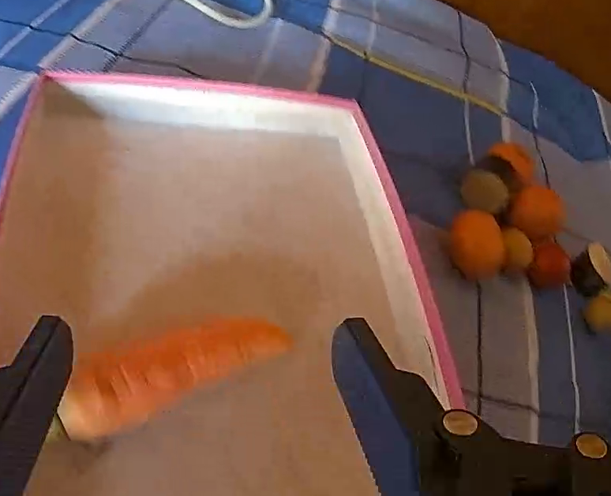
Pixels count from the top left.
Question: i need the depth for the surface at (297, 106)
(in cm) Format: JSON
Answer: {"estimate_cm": 28}

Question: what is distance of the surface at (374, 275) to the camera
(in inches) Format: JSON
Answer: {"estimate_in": 10}

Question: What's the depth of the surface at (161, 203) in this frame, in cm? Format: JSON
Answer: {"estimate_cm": 24}

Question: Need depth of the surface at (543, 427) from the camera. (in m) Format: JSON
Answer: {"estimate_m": 0.24}

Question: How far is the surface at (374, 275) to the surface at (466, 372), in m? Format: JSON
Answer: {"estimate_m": 0.07}

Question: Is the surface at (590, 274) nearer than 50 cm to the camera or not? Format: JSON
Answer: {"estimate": true}

